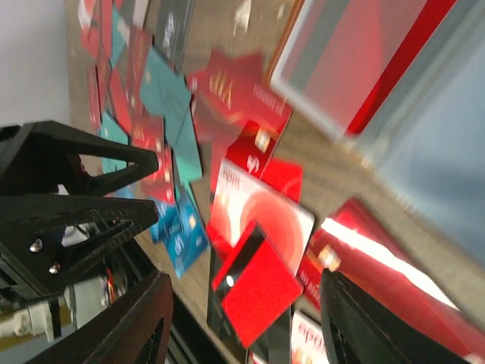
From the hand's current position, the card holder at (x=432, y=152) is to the right.
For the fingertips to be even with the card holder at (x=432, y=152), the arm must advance 3 cm.
